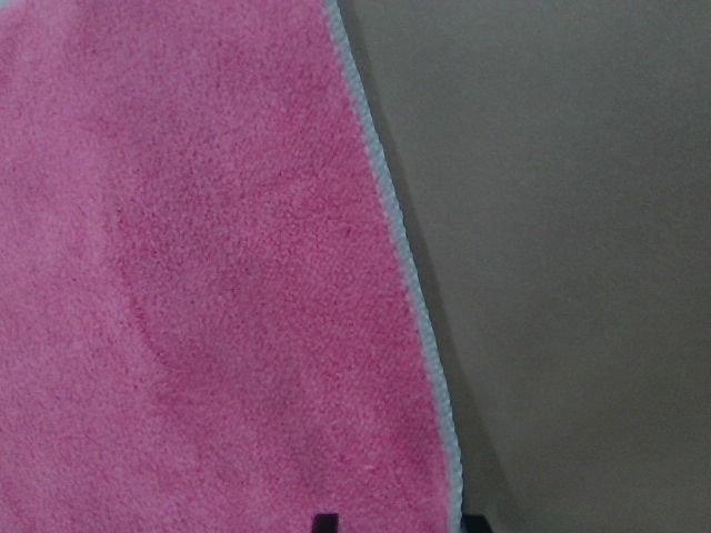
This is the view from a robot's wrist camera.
[request] Is the surface at column 530, row 494 or the surface at column 57, row 101 the nearer one?
[reply] the surface at column 530, row 494
[request] Is the surface at column 679, row 144 or the surface at column 288, row 475 the nearer one?
[reply] the surface at column 679, row 144
[request] Please give distance of the surface at column 497, row 58 from the surface at column 530, row 494. In metres, please.
[reply] approximately 0.130 meters
